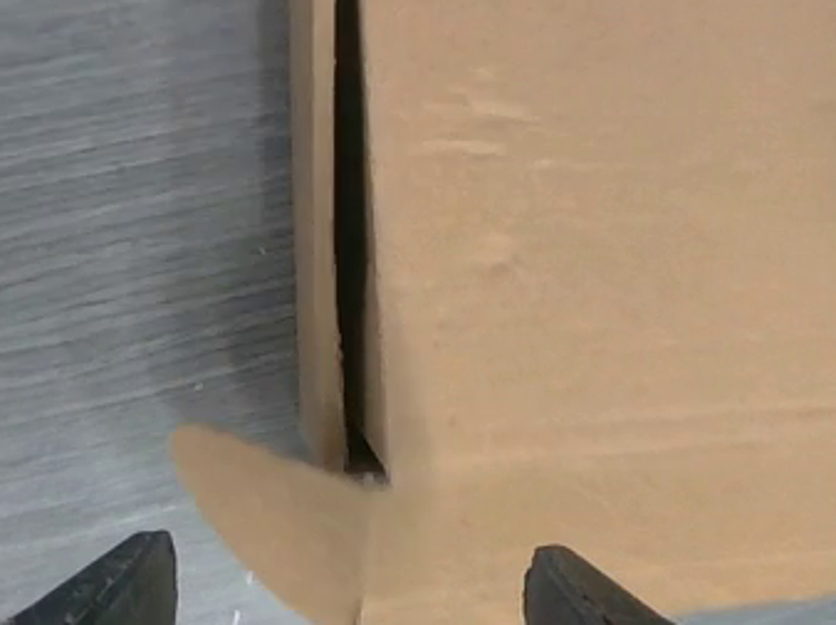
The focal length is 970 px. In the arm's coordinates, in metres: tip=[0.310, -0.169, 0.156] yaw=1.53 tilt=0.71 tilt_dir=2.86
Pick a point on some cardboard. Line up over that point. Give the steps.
Cardboard: at (718, 208)
Going straight down, the gripper lands at: (248, 404)
Error right in the picture ≈ 0.096 m
Error up in the picture ≈ 0.055 m
Picture right, in the arm's axes = (cos(yaw), sin(yaw)) = (cos(1.53), sin(1.53)) = (0.041, 0.999)
Picture up, in the arm's axes = (-sin(yaw), cos(yaw)) = (-0.999, 0.041)
Move = error right * picture right + error up * picture up = 0.096 * (0.041, 0.999) + 0.055 * (-0.999, 0.041) = (-0.051, 0.098) m
New position = tip + move = (0.310, -0.169) + (-0.051, 0.098) = (0.259, -0.071) m
Distance to move = sqrt((-0.051)^2 + 0.098^2) = 0.110 m
Lined up to begin with (within 0.02 m)? 0.110 >= 0.02, so no
